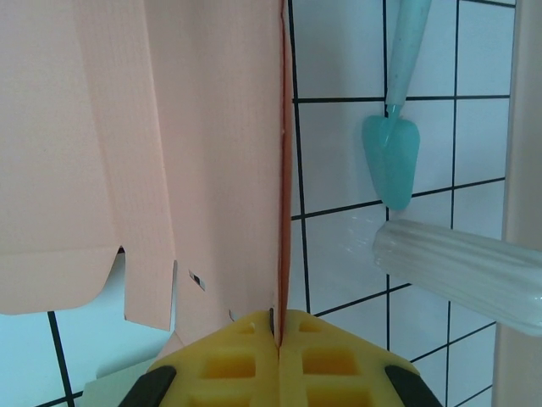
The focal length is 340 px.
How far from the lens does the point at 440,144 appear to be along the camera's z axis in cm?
36.2

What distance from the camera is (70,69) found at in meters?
0.200

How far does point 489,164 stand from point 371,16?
237 mm

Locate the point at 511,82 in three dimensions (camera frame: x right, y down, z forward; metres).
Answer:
(0.291, -0.150, 0.400)

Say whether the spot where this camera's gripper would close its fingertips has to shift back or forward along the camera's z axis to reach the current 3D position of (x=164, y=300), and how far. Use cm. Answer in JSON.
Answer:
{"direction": "forward", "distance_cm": 14.6}

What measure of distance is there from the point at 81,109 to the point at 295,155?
0.530ft

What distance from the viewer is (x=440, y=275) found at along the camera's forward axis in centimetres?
26.8

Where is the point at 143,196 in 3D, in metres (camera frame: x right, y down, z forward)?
(-0.083, -0.007, 0.219)

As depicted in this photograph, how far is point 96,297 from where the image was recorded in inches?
9.23

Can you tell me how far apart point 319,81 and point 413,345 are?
31.6 cm

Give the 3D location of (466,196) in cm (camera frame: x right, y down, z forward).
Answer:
(23.1, -1.3, 39.3)

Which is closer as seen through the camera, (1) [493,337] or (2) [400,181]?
(2) [400,181]

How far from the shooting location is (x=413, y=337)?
38.8 centimetres

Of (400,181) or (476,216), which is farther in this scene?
(476,216)

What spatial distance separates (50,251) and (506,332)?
56.2cm

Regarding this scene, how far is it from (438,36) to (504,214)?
0.244 metres

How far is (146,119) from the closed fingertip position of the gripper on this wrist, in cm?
16.7

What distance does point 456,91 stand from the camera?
1.187 ft

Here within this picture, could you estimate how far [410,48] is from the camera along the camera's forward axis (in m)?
0.295

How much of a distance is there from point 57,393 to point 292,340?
0.246m

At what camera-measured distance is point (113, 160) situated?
0.215 metres

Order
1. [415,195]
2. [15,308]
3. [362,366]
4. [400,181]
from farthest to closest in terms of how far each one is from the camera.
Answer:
[415,195]
[400,181]
[15,308]
[362,366]

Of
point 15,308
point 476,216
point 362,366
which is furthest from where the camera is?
point 476,216

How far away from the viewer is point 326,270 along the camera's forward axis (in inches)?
12.58

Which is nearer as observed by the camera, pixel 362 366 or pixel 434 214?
pixel 362 366

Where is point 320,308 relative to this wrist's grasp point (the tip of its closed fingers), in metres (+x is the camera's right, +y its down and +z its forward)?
(0.046, 0.063, 0.230)

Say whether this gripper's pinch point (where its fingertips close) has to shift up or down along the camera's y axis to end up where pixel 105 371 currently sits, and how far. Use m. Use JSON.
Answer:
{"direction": "down", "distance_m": 0.087}
